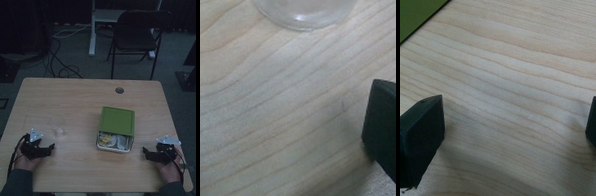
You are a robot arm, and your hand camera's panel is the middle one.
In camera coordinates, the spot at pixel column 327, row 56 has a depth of 12.5 centimeters.
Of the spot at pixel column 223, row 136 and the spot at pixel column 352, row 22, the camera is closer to the spot at pixel column 223, row 136.
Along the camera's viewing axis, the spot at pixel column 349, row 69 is 12.5 centimeters out.
